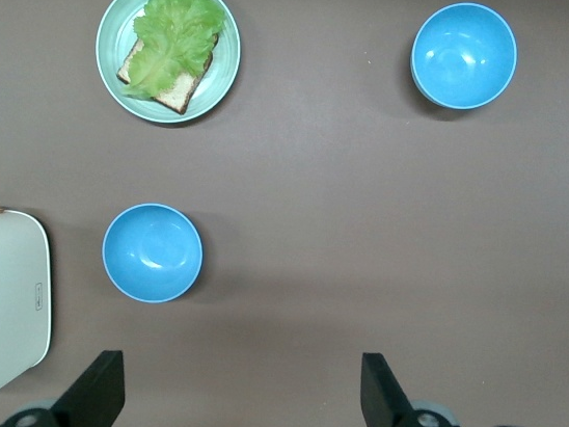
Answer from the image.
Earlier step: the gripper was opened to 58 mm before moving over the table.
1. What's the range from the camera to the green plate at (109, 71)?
55.0 centimeters from the camera.
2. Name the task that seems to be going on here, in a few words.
Making a sandwich
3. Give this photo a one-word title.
Lunchtime
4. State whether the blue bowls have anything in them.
Both blue bowls are empty.
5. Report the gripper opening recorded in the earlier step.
The gripper was opened to 58 mm.
